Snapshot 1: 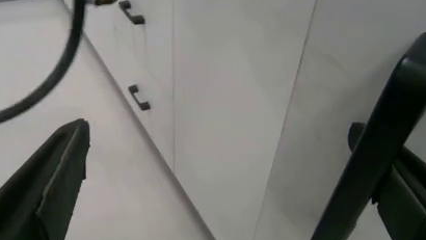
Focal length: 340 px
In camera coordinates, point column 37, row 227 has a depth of seventy-nine millimetres.
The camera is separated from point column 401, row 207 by ninety-four millimetres.
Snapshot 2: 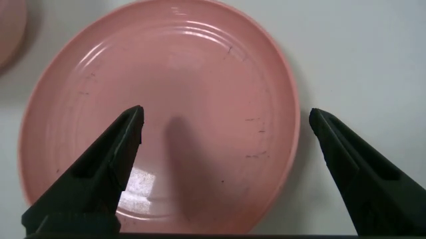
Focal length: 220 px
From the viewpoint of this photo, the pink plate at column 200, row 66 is one hundred sixty-seven millimetres away.
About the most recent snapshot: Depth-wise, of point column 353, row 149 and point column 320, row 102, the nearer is point column 353, row 149.
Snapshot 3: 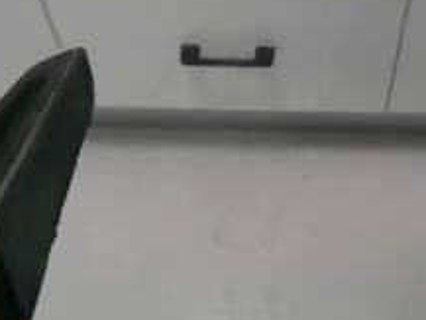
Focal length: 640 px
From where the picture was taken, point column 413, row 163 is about eight hundred twenty-two millimetres away.
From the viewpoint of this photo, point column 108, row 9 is six hundred forty-two millimetres away.
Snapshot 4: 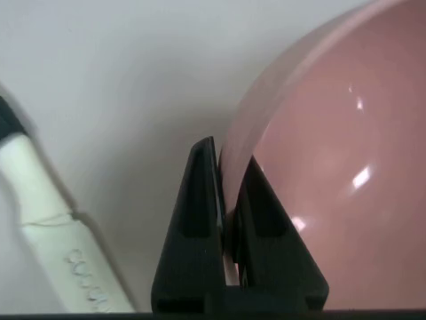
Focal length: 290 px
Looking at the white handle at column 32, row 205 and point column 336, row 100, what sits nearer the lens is the white handle at column 32, row 205.
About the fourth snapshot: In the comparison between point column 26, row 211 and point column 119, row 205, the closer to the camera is point column 26, row 211.
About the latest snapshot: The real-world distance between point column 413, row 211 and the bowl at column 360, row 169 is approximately thirty-four millimetres.
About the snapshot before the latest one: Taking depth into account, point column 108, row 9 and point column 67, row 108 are five hundred forty-nine millimetres apart.
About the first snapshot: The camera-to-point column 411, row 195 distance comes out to eighty-nine millimetres.
